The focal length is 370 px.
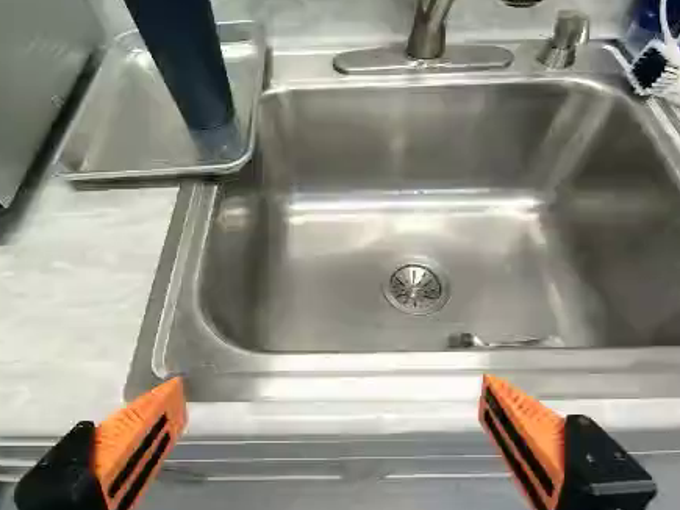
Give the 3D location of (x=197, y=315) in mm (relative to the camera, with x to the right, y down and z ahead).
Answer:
(-137, 58, 352)

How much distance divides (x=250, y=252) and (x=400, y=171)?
0.309m

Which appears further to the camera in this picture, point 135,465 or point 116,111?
point 116,111

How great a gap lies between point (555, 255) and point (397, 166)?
30.2cm

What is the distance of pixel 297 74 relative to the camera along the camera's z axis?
0.583 m

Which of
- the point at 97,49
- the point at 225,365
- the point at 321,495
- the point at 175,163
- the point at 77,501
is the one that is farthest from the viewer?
the point at 321,495

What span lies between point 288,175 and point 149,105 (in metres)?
0.227

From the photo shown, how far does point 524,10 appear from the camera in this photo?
612 millimetres

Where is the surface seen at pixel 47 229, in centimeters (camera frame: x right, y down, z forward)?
(-33.0, -2.9, 41.7)

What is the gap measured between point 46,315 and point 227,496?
2.654ft

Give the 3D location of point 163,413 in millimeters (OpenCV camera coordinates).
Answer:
(-76, 68, 153)

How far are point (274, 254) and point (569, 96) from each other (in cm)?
49.5

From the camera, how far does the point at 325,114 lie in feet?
1.950

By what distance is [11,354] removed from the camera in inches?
13.03

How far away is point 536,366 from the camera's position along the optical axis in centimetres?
32.1

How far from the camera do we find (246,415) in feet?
0.985

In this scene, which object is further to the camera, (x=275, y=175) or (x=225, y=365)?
(x=275, y=175)

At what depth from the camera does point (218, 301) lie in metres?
0.387

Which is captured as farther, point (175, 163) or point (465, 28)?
point (465, 28)

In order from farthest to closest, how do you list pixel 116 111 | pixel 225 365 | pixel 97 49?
1. pixel 97 49
2. pixel 116 111
3. pixel 225 365

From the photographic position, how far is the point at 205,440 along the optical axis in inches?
11.64

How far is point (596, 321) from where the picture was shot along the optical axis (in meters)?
0.544

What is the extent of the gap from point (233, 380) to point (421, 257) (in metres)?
0.420
